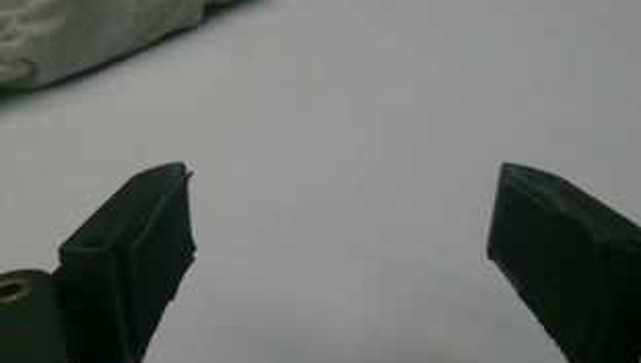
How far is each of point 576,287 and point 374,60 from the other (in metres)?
0.239

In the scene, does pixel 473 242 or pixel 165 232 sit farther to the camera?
pixel 473 242

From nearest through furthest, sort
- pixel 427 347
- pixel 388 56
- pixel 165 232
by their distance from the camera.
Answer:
pixel 165 232 → pixel 427 347 → pixel 388 56

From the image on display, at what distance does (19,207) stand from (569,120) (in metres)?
0.279

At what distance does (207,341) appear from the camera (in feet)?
0.507

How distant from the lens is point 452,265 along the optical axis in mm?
170

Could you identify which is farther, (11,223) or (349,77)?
(349,77)

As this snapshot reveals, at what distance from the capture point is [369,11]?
35.7 cm

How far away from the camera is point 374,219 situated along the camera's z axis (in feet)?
0.623

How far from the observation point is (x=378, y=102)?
10.12 inches

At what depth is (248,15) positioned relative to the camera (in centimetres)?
37.8

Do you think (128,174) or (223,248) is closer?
(223,248)

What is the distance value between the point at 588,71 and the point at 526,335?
181 millimetres

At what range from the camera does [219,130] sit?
25.1cm

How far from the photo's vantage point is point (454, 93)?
0.842 feet

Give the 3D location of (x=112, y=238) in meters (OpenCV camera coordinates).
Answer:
(-0.032, 0.009, 0.067)

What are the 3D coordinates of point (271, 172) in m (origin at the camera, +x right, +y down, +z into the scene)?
(-0.024, -0.005, 0.219)

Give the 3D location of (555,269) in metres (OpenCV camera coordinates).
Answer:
(0.041, 0.015, 0.080)

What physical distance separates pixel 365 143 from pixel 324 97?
2.04 inches

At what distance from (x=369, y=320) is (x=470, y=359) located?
0.111 ft

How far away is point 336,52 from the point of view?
0.310 meters

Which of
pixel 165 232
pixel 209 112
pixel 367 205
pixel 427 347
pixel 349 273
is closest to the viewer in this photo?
pixel 165 232

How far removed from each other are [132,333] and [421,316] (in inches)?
4.27
